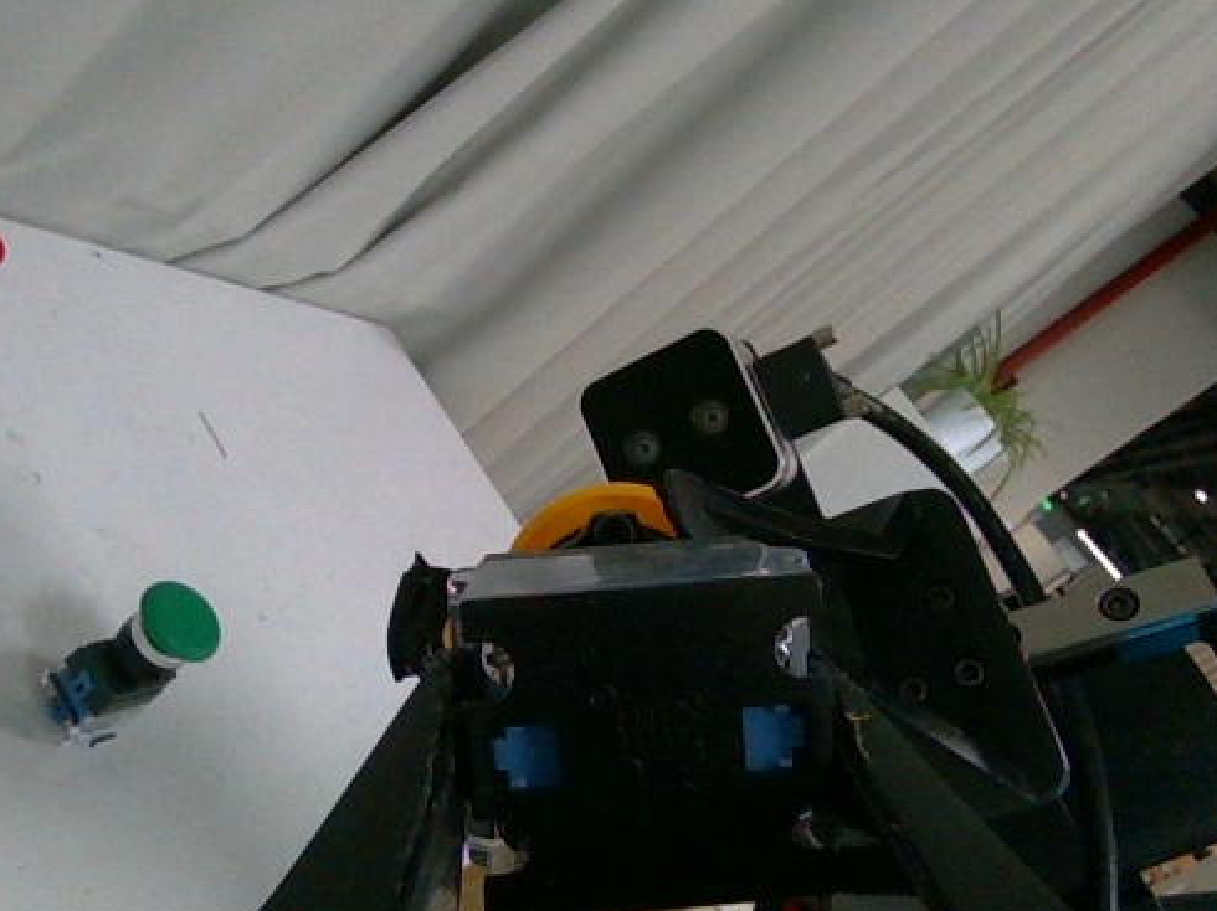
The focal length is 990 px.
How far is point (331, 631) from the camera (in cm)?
62.0
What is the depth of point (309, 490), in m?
0.702
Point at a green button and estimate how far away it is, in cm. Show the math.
Position in the image: (177, 616)
Opposite edges: (142, 603), (220, 642)
Size in pixels = √((220 - 142)² + (642 - 603)²) = 87 px
Real size ≈ 3.6 cm
Depth = focal length × real size / size in pixels = 990 × 3.6 / 87 = 41.0 cm
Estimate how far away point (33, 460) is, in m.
0.502
